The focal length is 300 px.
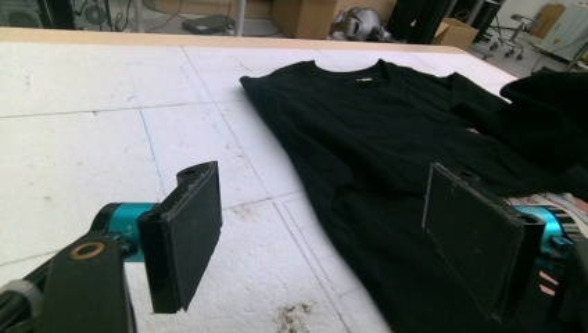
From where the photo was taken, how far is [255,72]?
353 millimetres

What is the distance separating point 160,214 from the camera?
0.214ft

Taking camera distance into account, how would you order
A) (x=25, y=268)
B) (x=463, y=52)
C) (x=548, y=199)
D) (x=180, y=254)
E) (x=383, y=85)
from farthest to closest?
(x=463, y=52) → (x=383, y=85) → (x=548, y=199) → (x=25, y=268) → (x=180, y=254)

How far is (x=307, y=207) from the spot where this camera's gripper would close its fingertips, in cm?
9.9

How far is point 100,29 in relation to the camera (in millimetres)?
1379

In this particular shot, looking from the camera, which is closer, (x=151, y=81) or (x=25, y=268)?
(x=25, y=268)

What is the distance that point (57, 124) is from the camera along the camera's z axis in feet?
0.721

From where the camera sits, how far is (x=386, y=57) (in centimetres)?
50.4

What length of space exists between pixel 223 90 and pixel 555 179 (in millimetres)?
351

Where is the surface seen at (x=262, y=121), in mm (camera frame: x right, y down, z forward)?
(-29, -42, 280)

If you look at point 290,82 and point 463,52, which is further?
point 463,52

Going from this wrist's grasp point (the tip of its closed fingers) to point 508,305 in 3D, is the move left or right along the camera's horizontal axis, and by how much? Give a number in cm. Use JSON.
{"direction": "right", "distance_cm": 4.0}

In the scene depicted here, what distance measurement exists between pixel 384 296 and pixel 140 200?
0.155 metres

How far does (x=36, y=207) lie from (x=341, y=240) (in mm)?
176

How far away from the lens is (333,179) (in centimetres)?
22.0

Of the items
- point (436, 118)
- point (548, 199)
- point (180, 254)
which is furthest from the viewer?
point (436, 118)

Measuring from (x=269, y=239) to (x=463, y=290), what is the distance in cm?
12.2

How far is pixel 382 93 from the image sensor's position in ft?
1.219

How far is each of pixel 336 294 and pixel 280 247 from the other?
41 millimetres

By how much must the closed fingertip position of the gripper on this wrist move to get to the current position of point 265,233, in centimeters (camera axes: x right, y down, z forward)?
(-2.7, 3.4, 7.3)

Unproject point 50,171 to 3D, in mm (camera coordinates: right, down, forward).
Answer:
(-153, 3, 187)

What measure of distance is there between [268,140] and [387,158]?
100mm

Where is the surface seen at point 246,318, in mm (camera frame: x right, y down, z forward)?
(-24, 74, 147)

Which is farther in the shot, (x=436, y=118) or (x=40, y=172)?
(x=436, y=118)

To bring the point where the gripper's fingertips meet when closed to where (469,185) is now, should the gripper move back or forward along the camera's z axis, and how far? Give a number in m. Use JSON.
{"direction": "back", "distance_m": 0.030}

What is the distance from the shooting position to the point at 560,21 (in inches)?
134.94

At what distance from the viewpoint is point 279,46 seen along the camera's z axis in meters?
0.438
